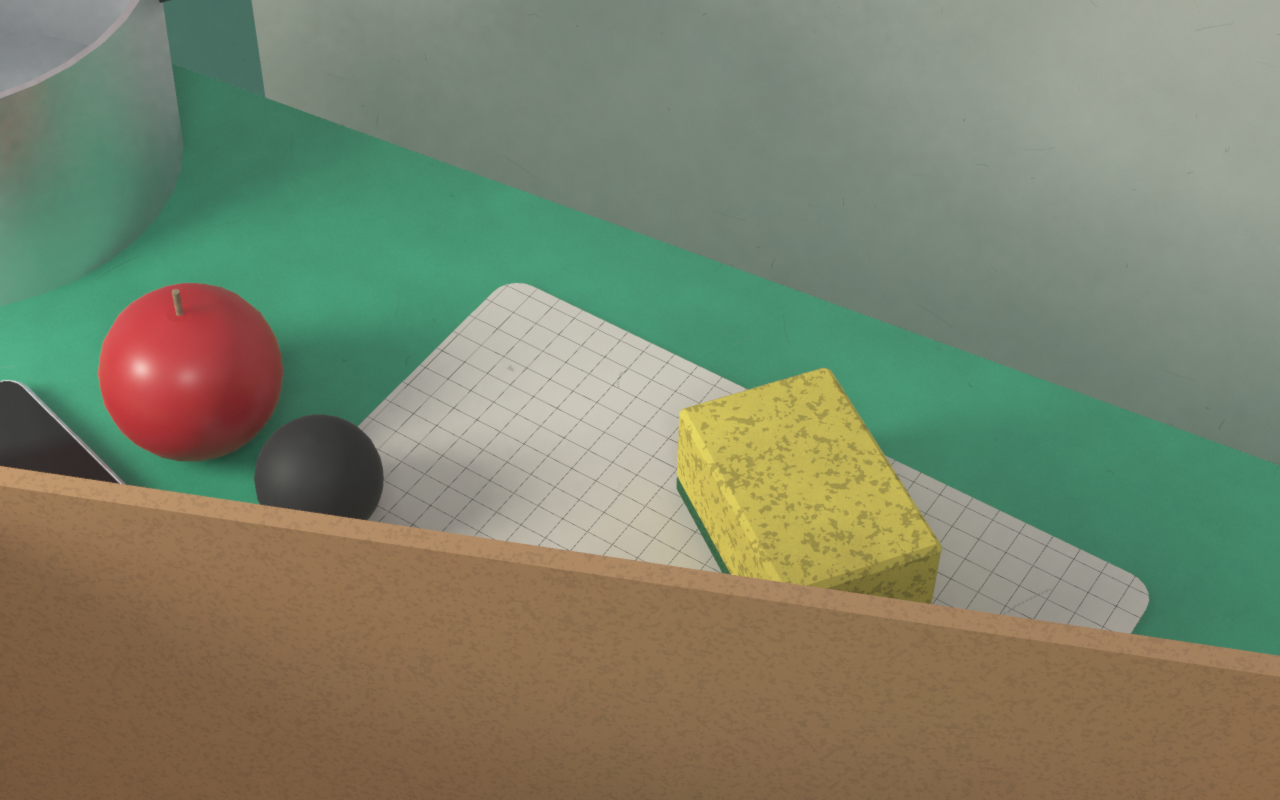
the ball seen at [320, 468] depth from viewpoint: 28.2 in.
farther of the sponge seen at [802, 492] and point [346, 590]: The sponge seen at [802, 492].
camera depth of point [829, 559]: 27.2 in.
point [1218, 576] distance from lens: 29.2 in.
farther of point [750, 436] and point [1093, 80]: Point [1093, 80].
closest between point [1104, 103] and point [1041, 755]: Point [1041, 755].
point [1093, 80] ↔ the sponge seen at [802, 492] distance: 16.9 in.
